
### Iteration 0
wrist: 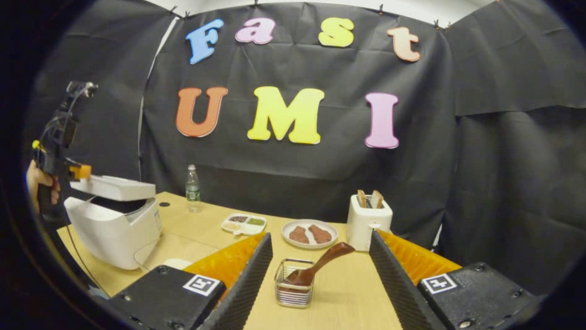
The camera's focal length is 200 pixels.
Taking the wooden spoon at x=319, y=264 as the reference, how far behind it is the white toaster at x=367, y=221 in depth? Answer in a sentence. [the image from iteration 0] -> I'd say 219 mm.

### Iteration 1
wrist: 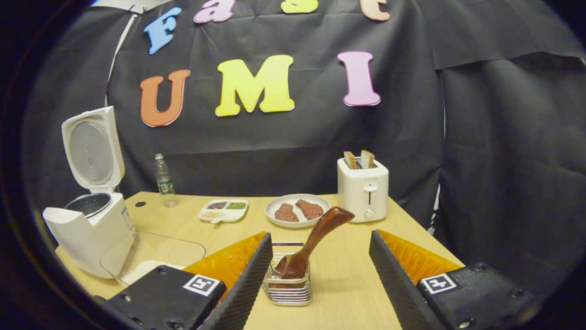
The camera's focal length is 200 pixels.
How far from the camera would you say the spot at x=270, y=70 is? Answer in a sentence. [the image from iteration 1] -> I'd say 769 mm.
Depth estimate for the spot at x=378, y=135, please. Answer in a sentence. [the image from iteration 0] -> The camera is 827 mm from the spot at x=378, y=135.
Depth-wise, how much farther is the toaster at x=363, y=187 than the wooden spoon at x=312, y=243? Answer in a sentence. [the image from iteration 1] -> That's about 227 mm.
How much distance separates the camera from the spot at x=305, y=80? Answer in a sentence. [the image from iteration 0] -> Its depth is about 888 mm.
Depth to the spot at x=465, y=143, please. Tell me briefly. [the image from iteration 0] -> Depth: 687 mm.
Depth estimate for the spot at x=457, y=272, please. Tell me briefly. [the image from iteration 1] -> Close to 55 mm.
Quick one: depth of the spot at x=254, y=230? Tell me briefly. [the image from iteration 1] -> Roughly 498 mm.
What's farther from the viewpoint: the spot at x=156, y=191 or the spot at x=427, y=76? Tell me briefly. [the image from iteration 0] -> Probably the spot at x=156, y=191.
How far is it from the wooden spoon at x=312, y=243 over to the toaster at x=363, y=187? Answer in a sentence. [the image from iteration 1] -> That's roughly 276 mm.
